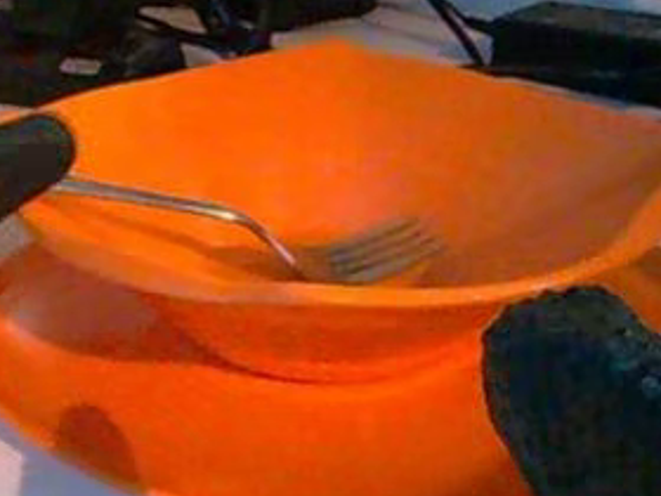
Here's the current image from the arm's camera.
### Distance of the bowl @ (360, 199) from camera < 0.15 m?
No.

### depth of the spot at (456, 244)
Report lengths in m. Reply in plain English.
The camera sees the spot at (456, 244) at a depth of 0.317 m.

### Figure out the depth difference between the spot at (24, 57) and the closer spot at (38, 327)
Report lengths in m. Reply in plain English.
The offset in depth of the spot at (24, 57) relative to the spot at (38, 327) is 0.226 m.

